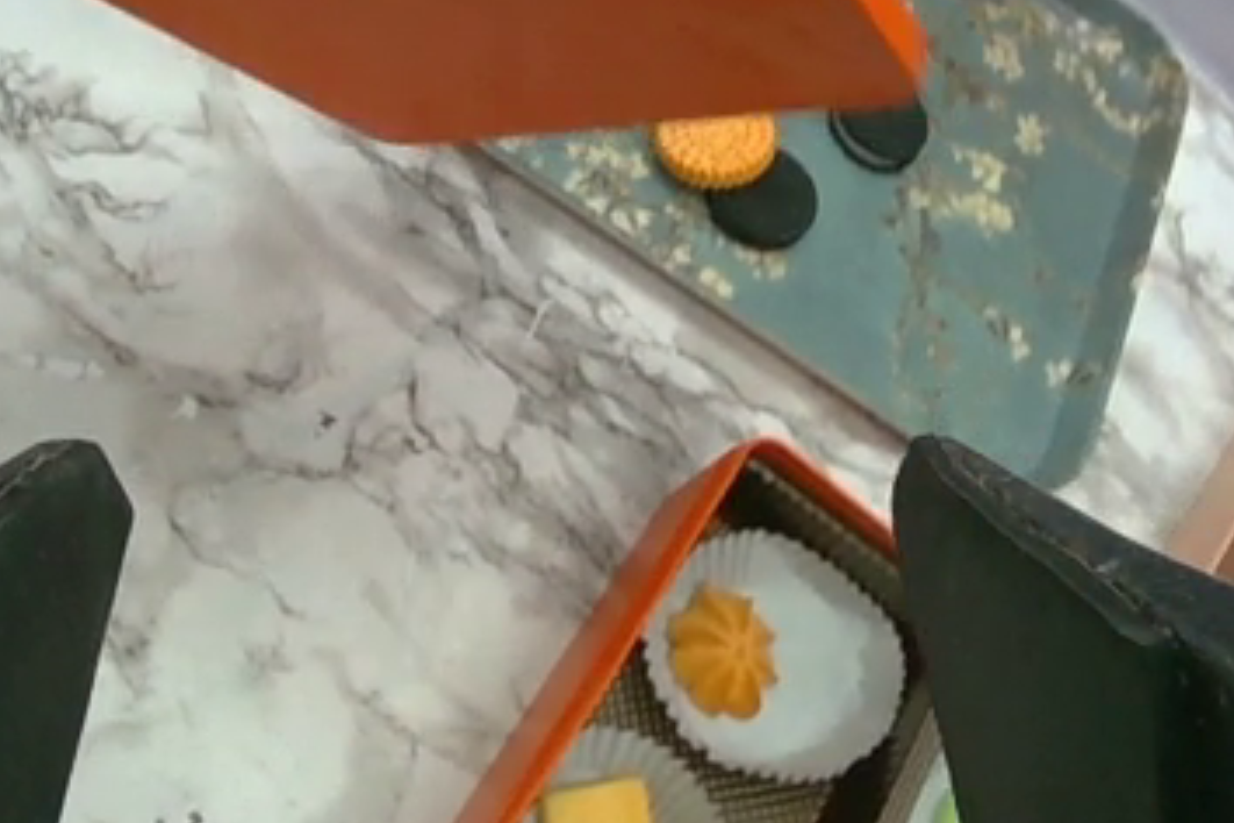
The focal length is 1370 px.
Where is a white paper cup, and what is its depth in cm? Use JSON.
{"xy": [827, 713], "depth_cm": 47.2}
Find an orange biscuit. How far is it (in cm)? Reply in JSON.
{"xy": [712, 155], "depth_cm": 54.5}
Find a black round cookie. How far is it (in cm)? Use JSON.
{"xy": [765, 214], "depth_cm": 55.4}
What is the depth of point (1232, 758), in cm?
7.5
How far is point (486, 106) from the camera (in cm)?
41.0
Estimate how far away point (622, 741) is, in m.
0.432
